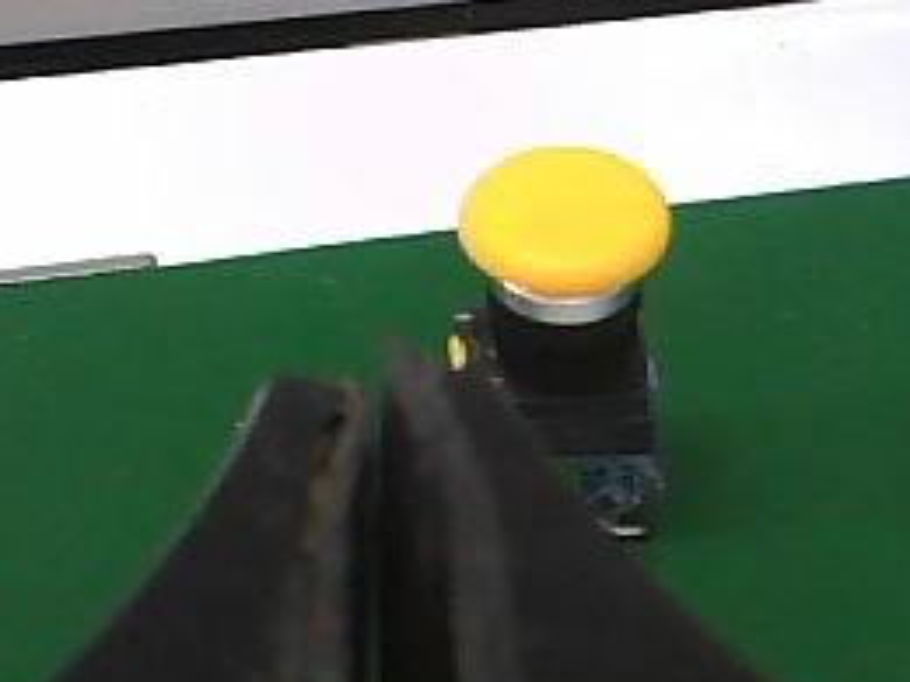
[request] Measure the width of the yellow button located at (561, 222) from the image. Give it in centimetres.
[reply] 3.9 centimetres.
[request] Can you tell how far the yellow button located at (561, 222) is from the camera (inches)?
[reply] 12.4 inches.
